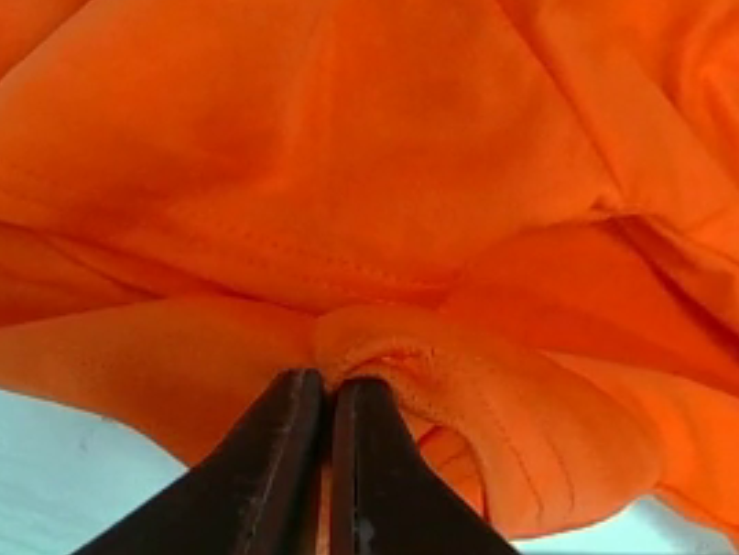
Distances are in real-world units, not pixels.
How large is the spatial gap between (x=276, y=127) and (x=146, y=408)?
0.070 m

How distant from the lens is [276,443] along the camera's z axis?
115mm

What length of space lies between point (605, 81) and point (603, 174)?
2.3 cm

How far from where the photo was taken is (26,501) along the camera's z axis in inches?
10.85

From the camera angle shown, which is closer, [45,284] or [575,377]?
[45,284]

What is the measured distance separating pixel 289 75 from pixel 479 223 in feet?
0.200

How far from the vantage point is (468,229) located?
0.266 meters

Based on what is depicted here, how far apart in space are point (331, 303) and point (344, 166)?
1.32 inches

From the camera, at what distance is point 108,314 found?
0.246 metres

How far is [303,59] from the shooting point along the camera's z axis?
241 millimetres

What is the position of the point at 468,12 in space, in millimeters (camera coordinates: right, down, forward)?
(24, -64, 257)

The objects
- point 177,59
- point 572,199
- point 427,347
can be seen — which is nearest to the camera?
point 177,59

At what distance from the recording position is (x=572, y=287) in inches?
11.39

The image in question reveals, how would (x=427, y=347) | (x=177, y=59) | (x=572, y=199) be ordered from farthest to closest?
(x=572, y=199), (x=427, y=347), (x=177, y=59)

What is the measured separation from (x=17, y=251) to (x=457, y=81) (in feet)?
0.363

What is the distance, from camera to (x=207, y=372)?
24.1 cm

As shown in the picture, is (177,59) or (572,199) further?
(572,199)

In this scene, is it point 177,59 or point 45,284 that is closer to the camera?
point 177,59

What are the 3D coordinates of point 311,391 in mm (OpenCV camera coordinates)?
(-7, 14, 136)

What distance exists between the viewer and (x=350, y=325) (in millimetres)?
251

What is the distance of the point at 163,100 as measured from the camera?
8.98 inches

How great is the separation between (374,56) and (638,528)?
0.165 metres

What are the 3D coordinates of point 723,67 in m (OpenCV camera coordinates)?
(0.091, -0.054, 0.277)
